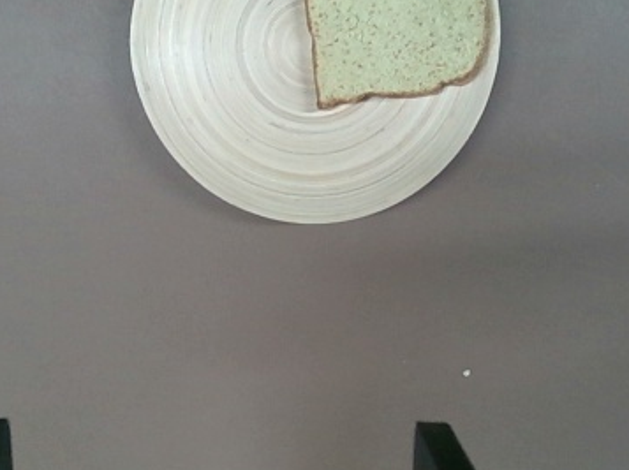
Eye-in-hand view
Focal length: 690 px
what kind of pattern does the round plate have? it has concentric rings, like wood grain going round in circles.
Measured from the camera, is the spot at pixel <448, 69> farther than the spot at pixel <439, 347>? no
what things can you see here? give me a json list ["slice of bread", "round plate", "small white crumb", "dark gripper fingers"]
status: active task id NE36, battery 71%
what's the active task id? it's NE36
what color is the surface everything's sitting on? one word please gray
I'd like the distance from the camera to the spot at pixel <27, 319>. about 0.634 m
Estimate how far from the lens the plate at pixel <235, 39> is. about 0.581 m
